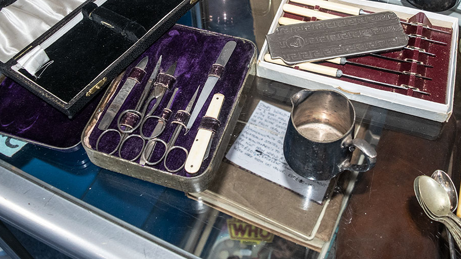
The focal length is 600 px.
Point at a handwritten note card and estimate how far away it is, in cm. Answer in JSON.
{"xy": [270, 152], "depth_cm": 61.5}
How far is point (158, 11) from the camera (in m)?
0.673
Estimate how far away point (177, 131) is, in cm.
59.8
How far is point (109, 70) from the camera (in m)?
0.613
